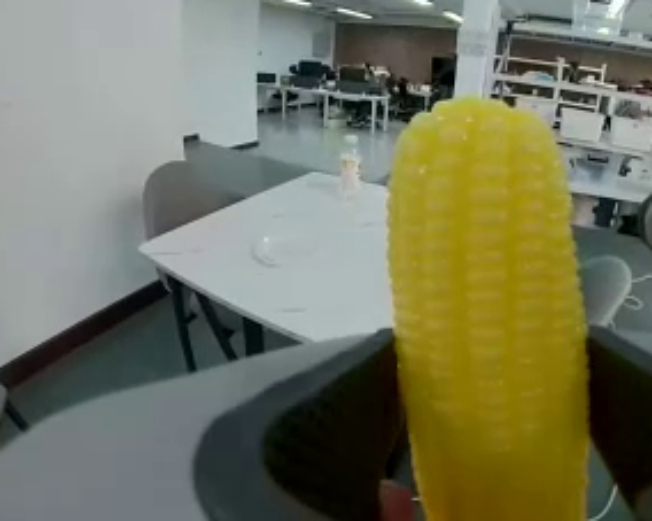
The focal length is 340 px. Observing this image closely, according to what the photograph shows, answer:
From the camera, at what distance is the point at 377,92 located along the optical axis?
5.726 meters

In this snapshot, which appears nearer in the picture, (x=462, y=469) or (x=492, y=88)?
(x=462, y=469)

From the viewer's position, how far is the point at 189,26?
12.777 ft

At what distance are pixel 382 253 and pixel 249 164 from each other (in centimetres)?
371.6

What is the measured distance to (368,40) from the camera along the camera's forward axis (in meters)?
5.835

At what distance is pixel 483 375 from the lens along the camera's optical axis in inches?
2.93

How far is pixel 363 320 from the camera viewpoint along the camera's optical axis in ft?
2.017

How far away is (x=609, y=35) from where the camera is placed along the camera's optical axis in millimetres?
1434

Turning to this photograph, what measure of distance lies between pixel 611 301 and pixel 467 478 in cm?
79.4

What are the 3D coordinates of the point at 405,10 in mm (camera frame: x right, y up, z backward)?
(1047, 4271, -4954)

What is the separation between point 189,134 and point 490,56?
12.751 ft

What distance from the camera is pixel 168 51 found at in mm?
1479

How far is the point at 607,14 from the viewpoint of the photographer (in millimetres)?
1425

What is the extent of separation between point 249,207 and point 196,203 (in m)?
0.308

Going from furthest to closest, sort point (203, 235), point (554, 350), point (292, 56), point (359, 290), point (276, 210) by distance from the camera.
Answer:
point (292, 56) → point (276, 210) → point (203, 235) → point (359, 290) → point (554, 350)

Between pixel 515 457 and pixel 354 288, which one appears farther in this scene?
pixel 354 288

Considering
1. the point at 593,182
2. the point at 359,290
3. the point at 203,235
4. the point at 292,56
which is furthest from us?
the point at 292,56

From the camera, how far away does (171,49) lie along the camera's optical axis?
1484mm

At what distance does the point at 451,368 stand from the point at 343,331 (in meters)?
0.521

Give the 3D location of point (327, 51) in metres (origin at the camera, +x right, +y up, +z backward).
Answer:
(-0.237, 3.921, -6.147)

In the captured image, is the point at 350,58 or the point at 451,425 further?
the point at 350,58

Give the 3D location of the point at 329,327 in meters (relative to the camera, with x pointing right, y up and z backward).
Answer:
(0.004, -0.108, -0.606)

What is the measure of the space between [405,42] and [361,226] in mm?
5927
